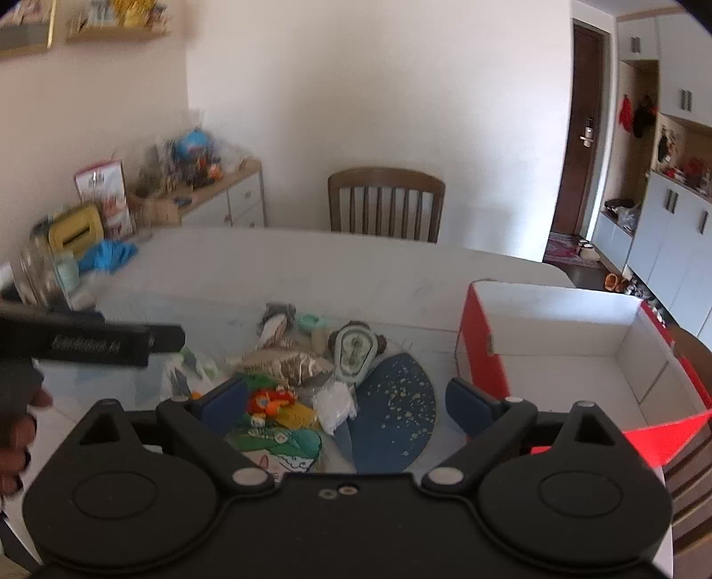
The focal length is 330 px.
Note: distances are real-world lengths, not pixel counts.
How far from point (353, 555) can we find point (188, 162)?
1390mm

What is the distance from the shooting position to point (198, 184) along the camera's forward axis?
1100 millimetres

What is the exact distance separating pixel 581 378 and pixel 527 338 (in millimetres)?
98

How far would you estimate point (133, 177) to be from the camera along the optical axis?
0.980 meters

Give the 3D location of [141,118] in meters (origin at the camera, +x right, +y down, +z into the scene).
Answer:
(-0.865, -0.778, 1.012)

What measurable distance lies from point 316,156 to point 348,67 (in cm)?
37.2

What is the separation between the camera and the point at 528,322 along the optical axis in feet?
1.223

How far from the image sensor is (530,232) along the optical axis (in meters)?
1.343

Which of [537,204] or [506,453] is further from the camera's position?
[537,204]

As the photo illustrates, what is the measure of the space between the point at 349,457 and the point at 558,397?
0.258m

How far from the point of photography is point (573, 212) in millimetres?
2361

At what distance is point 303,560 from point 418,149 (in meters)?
1.313

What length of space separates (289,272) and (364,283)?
136 mm

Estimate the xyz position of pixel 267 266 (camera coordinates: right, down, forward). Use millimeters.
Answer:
(-151, -73, 591)

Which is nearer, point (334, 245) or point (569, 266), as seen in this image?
point (334, 245)

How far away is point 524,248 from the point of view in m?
1.393

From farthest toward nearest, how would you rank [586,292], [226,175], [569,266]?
[569,266], [226,175], [586,292]

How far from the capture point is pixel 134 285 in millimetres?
551

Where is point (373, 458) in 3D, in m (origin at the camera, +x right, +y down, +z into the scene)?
(0.022, 0.143, 0.290)

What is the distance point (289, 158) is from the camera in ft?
3.837

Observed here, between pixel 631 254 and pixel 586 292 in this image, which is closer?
pixel 586 292

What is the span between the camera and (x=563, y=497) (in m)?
0.044

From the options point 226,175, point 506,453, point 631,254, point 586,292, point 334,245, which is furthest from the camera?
point 631,254
